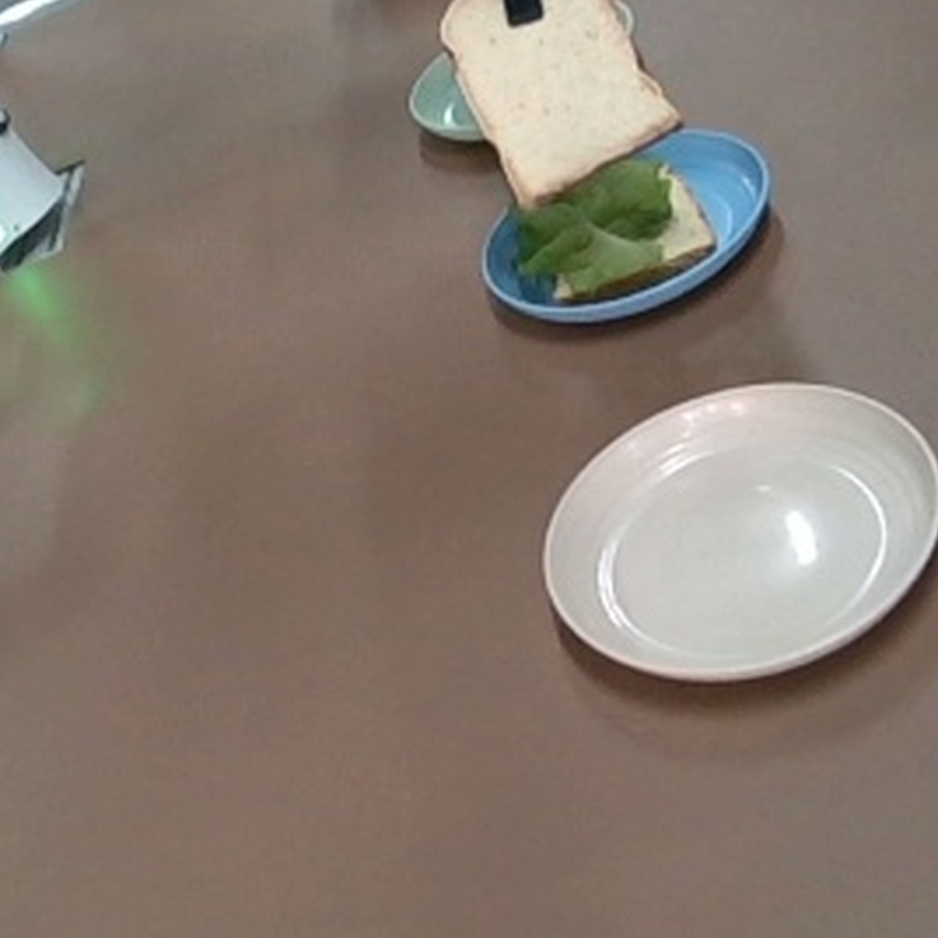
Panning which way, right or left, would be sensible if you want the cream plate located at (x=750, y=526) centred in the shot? right
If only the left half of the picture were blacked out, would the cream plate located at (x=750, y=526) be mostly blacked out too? no
